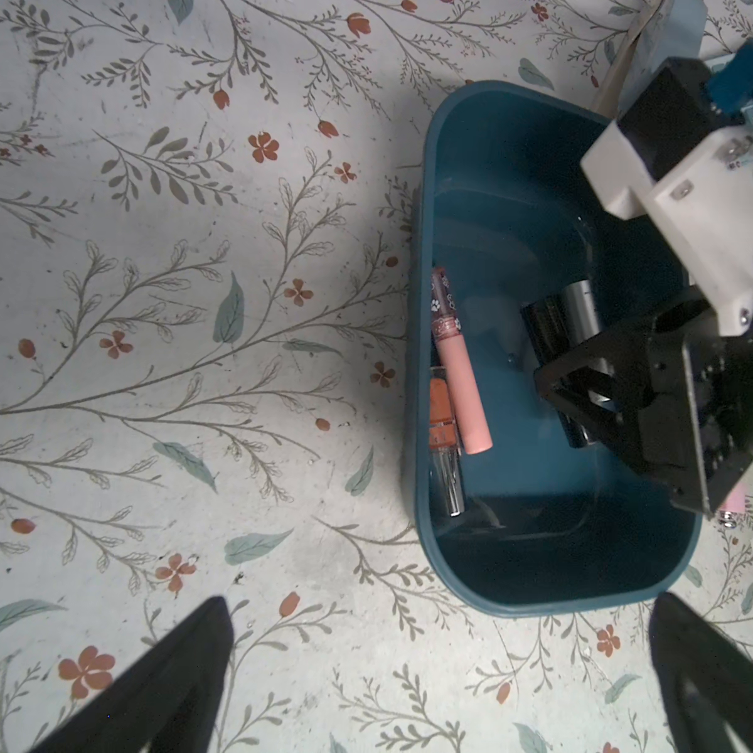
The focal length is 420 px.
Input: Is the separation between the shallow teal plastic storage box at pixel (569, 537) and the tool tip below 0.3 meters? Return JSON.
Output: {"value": true}
